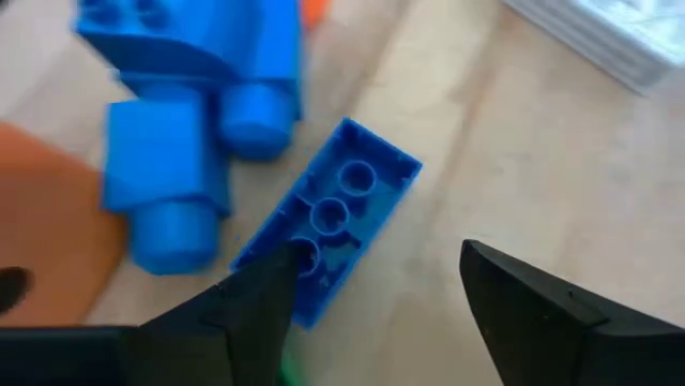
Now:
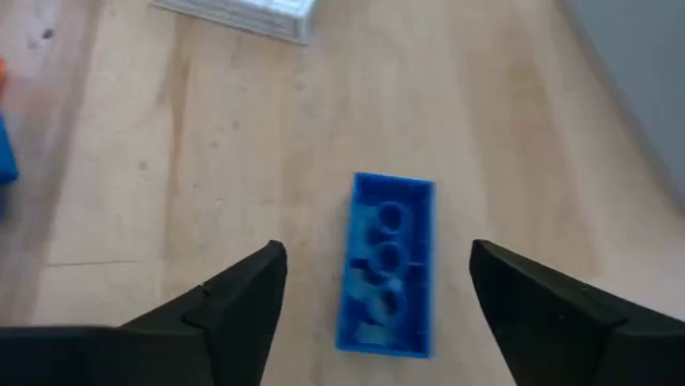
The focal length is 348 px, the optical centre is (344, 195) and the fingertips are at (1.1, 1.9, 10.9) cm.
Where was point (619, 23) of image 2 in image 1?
out of view
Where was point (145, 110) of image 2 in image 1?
[435, 101]
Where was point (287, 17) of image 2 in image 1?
[653, 59]
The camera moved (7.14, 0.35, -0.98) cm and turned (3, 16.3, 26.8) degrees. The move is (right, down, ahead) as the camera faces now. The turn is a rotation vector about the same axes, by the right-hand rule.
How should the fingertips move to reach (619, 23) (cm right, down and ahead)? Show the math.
In image 1: out of view, so can't triangulate
Estimated depth ~ 17.9 cm
Right of the camera ~ 14.3 cm
Down from the camera ~ -9.0 cm
Offset = (right, down, depth) - fingertips = (14.3, -9.0, 17.9) - (1.1, 1.9, 10.9) = (13.2, -10.9, 7.0) cm
Is that point where the fingertips would close? no
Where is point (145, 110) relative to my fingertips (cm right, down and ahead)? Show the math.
In image 1: (435, 101)
Lens distortion: small
Without the rotation = (435, 101) rotated by (-3, -16.3, -26.8) degrees = (291, 114)
Shift in x = 291 - 145 = 146 px
Pixels from centre = 291 - 344 = -53 px
Depth = (focal length * move right - pixels from centre * move ahead) / shift = (348 * 7.14 - (-53) * (-0.98)) / 146 = (2484.72 - 51.94) / 146 = 2432.78 / 146 = 16.7 cm
Right of the camera = (x - centre x) * depth / focal length = (145 - 344) * 16.7 / 348 = -9.5 cm
Down from the camera = (y - centre y) * depth / focal length = (110 - 195) * 16.7 / 348 = -4.1 cm
Offset = (right, down, depth) - fingertips = (-9.5, -4.1, 16.7) - (1.1, 1.9, 10.9) = (-10.6, -6.0, 5.8) cm
Is that point where the fingertips would close? no
